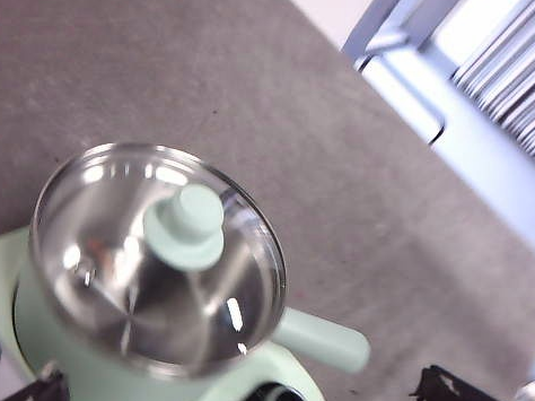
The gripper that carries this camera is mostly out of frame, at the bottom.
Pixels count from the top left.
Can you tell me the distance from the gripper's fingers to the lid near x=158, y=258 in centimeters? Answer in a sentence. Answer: I'd put it at 17.1cm.
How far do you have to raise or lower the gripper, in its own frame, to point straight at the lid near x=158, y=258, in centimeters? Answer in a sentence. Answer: Move the gripper 2.7cm down.
